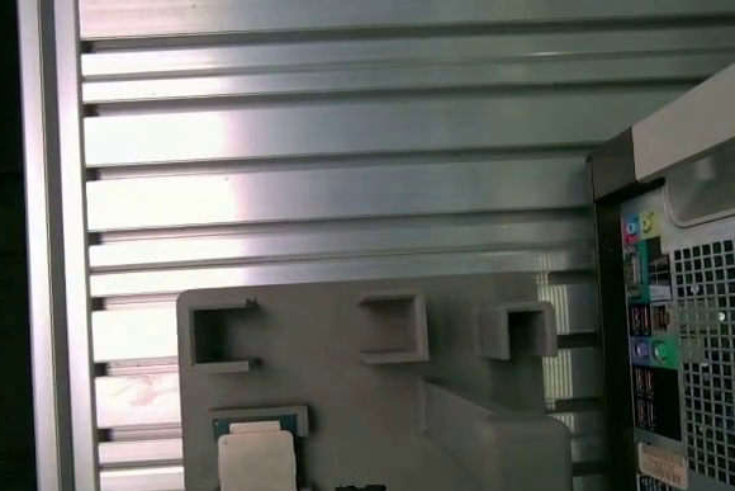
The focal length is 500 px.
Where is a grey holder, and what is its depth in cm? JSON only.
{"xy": [522, 324], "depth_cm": 28.5}
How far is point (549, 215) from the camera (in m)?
0.312
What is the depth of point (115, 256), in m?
0.306
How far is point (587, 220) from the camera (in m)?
0.313
